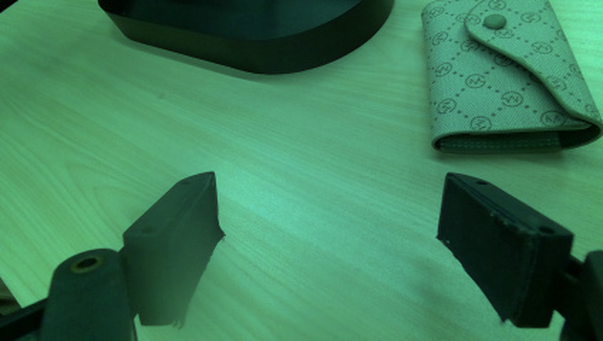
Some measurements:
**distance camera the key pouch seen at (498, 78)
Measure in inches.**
5.7 inches

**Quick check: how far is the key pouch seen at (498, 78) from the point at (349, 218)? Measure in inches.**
3.8 inches

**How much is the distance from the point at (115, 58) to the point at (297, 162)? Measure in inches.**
8.8 inches

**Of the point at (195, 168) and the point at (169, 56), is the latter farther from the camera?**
yes

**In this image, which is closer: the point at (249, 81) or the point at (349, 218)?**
the point at (349, 218)

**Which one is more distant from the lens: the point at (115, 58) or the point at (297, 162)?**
the point at (115, 58)

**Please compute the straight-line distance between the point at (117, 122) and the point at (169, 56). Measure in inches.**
2.9 inches

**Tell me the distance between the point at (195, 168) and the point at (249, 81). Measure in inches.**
2.9 inches

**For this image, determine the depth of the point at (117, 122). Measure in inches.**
9.2 inches

